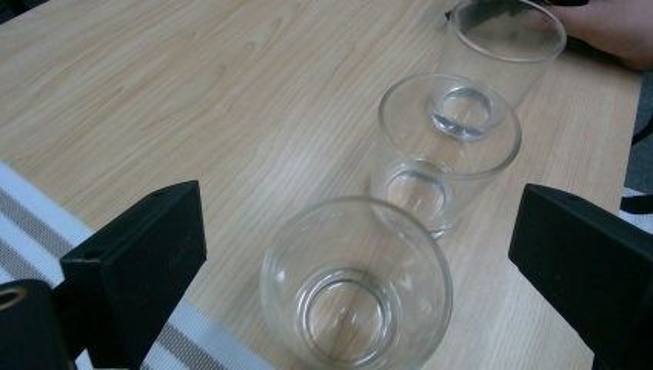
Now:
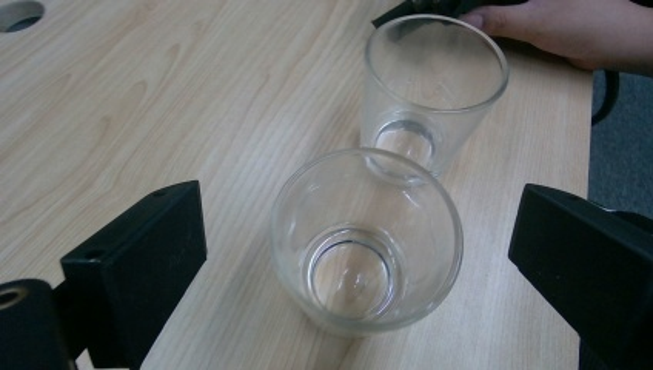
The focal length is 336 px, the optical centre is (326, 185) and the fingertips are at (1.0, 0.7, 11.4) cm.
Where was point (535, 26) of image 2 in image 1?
[591, 25]
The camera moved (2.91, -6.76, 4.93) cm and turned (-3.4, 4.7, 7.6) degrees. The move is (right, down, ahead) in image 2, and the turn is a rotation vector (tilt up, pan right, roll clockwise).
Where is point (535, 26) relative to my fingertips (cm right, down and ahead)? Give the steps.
In image 1: (591, 25)
Lens distortion: small
Without the rotation = (591, 25) rotated by (3.4, -4.7, -7.6) degrees = (533, -22)
Shift in y = -22 − 26 = -48 px
Pixels from centre = -22 − 185 = -207 px
Depth = (focal length × move down − pixels from centre × move ahead) / shift = (336 × (-6.76) − (-207) × 4.93) / (-48) = (-2271.36 − (-1020.51)) / (-48) = -1250.85 / (-48) = 26.1 cm
Right of the camera ≈ 16.5 cm
Down from the camera ≈ -12.4 cm
Offset = (right, down, depth) − fingertips = (16.5, -12.4, 26.1) − (1.0, 0.7, 11.4) = (15.5, -13.1, 14.7) cm
Is that point where the fingertips would close? no
